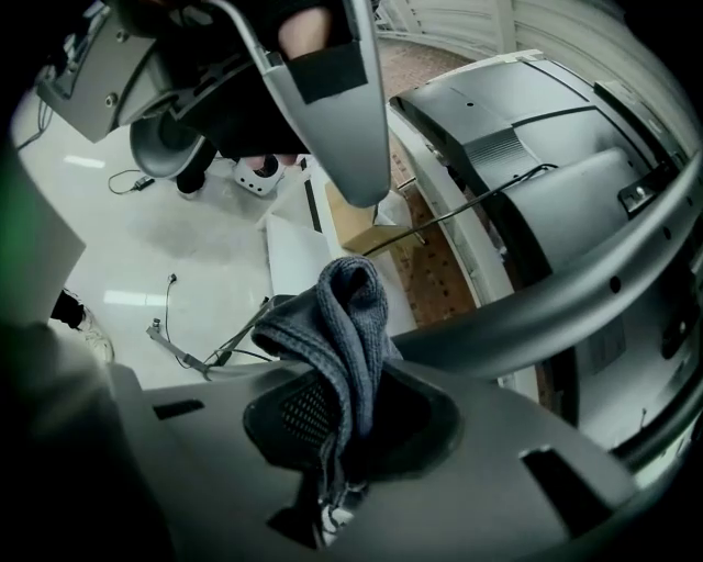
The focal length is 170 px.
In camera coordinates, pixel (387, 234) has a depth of 0.558 m.
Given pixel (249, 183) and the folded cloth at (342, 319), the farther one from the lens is pixel (249, 183).
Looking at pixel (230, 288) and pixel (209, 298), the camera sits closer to pixel (209, 298).
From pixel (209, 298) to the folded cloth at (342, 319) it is 0.898 m.
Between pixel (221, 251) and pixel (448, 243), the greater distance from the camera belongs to pixel (448, 243).
